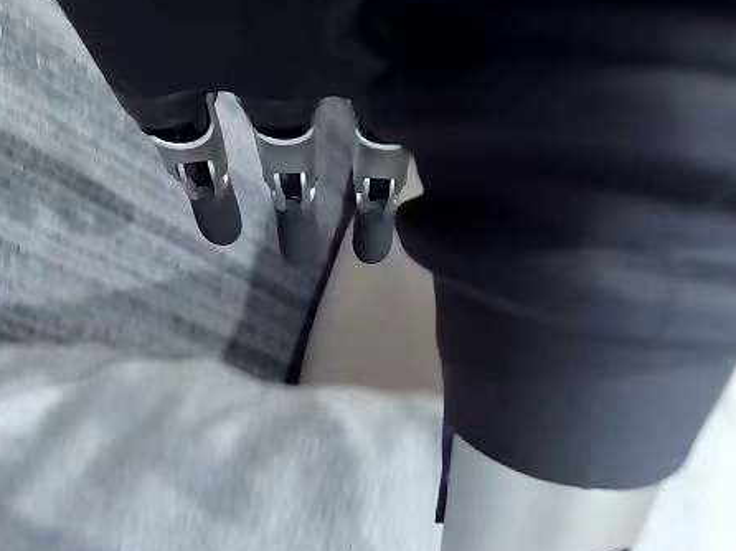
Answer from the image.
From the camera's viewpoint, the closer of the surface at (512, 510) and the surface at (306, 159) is the surface at (512, 510).
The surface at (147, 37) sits 8.3 cm from the camera.
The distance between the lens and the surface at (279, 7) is 7.0 cm.
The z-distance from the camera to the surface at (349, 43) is 6.9 cm.
